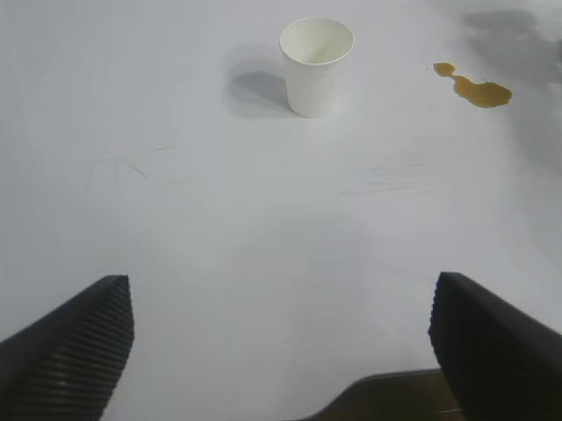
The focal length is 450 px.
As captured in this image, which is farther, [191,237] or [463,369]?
[191,237]

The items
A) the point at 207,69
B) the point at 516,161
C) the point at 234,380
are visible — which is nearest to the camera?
the point at 234,380

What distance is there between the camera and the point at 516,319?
0.306 ft

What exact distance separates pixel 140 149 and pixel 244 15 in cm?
25.0

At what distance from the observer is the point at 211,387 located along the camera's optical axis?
34.3cm

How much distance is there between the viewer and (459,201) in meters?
0.433

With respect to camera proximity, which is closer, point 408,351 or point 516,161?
point 408,351

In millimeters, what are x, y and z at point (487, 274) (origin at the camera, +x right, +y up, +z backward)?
(173, -65, -391)

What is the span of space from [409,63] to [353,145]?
0.149 m

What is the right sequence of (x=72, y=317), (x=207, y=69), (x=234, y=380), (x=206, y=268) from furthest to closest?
(x=207, y=69) → (x=206, y=268) → (x=234, y=380) → (x=72, y=317)

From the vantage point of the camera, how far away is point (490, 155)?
465mm

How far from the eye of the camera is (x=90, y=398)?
0.099 m

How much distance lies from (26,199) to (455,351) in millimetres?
439

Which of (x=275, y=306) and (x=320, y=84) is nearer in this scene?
(x=275, y=306)

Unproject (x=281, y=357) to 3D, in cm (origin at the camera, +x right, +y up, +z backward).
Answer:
(-0.4, -12.4, -35.4)

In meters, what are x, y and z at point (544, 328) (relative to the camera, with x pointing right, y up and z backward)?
(0.051, -0.026, -0.091)

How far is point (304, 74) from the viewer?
17.35 inches

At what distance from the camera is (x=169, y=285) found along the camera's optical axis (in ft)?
1.274

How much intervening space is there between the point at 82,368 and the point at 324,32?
1.447 ft

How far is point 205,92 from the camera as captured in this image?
52.0 centimetres

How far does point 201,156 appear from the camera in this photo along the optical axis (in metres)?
0.468

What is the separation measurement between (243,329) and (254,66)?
1.048 feet

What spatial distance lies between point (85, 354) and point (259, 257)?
12.11 inches
